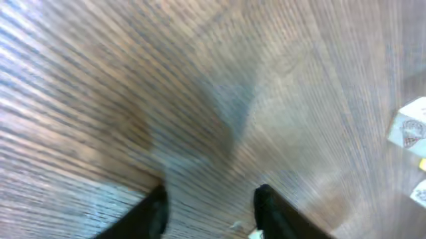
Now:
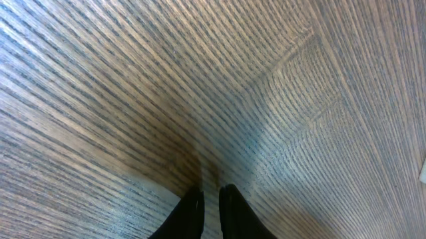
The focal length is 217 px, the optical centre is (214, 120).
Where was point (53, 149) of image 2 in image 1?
out of view
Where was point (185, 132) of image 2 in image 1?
[125, 89]
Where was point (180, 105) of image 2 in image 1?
[113, 54]
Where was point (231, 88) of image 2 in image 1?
[179, 33]
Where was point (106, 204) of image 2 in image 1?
[35, 179]
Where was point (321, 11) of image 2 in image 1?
out of view
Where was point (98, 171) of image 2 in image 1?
[13, 140]
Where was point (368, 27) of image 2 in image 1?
out of view
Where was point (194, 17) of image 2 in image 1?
out of view
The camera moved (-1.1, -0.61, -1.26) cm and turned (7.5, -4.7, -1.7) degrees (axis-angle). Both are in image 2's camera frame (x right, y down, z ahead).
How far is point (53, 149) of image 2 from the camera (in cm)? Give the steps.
Match in image 1: out of view, so can't triangulate
Depth by eye ≈ 7.0 cm
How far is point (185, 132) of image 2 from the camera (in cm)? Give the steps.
Match in image 1: (125, 89)
Lens distortion: small
Corrected for the turn = (125, 89) rotated by (-7.5, 4.7, 1.7) degrees = (146, 116)
Parallax in x = 146 − 185 = -39 px
Pixels from centre = 146 − 214 = -68 px
Depth = (focal length × move right − pixels from centre × move ahead) ÷ parallax = (217 × (-1.1) − (-68) × (-1.26)) ÷ (-39) = (-238.7 − 85.68) ÷ (-39) = -324.38 ÷ (-39) = 8.3 cm
